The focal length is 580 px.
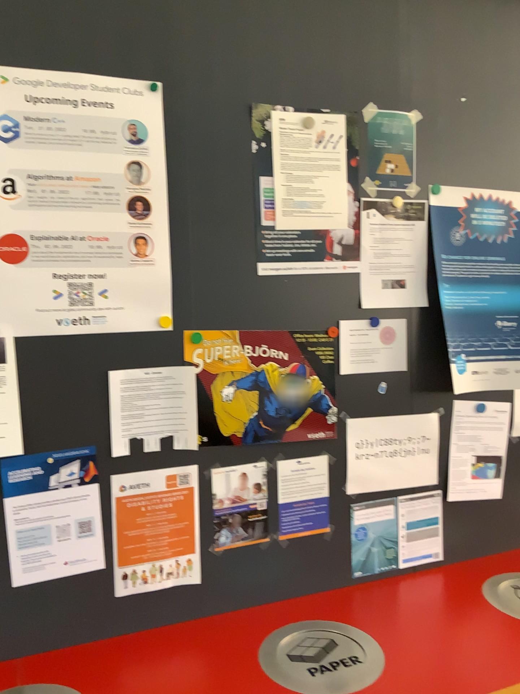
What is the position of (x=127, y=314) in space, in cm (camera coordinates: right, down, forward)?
(-31, -6, 136)

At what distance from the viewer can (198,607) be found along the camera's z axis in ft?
4.77

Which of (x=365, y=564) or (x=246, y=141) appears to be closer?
(x=246, y=141)

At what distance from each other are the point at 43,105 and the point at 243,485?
3.33 feet

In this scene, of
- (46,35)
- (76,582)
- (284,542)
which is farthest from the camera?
(284,542)

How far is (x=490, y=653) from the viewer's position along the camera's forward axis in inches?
50.6

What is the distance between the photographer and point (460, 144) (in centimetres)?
166

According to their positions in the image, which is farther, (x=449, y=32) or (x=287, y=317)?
(x=449, y=32)

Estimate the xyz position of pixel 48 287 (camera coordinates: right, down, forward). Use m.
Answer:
(-0.47, -0.12, 1.29)

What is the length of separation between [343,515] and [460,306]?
0.68 m

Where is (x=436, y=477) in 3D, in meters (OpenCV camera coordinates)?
(0.52, 0.40, 1.69)

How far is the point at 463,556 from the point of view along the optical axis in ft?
5.70

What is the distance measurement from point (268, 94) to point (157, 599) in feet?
4.21

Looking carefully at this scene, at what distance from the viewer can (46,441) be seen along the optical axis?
131 centimetres

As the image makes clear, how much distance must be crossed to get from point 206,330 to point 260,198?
1.19 feet

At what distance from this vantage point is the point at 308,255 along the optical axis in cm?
151

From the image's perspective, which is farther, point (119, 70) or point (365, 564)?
point (365, 564)

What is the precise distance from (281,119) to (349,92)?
215mm

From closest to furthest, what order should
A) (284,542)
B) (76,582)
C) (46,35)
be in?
1. (46,35)
2. (76,582)
3. (284,542)

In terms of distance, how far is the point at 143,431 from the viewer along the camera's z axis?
1389mm

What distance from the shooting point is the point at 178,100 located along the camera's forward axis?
1.38 m

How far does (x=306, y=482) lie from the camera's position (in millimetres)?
1546

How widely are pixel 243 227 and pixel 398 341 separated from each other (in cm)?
54
